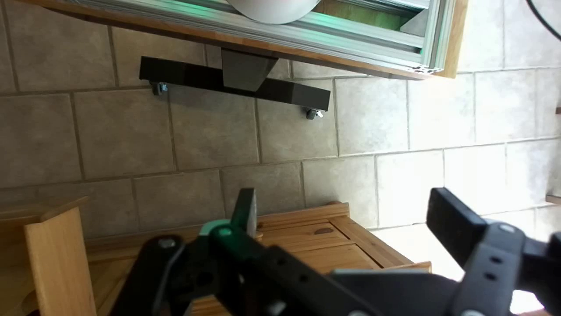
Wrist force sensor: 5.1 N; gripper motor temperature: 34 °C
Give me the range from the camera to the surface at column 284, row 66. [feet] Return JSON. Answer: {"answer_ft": 3.9}
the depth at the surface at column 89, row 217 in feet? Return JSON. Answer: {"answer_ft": 3.7}
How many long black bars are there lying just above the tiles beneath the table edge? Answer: There is one long black bar.
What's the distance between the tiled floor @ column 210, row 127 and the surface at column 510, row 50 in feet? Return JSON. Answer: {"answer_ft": 4.2}
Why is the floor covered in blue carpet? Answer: It isn't; it's greyish tile.
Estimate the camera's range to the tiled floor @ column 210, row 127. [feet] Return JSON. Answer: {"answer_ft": 3.8}
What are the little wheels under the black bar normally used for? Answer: They let the thing they are attached to roll across the floor.
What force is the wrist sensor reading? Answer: 5.1 N
